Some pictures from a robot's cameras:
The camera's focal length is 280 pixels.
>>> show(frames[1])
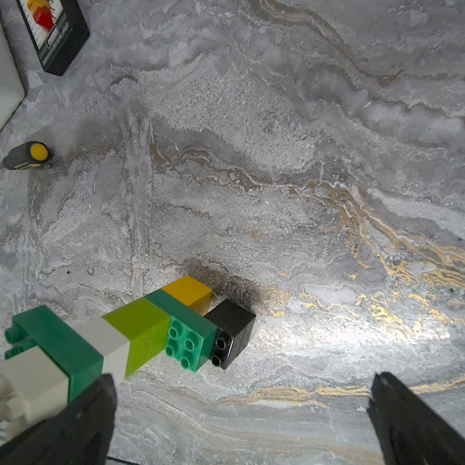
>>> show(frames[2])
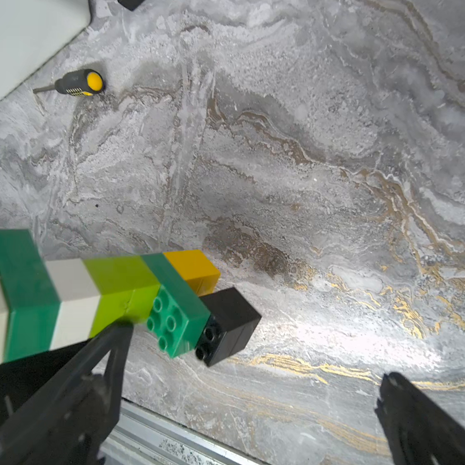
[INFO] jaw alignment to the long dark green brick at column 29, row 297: 4in left, 0in up
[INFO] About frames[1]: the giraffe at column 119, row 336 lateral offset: 3in left
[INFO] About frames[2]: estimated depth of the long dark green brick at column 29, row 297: 5in
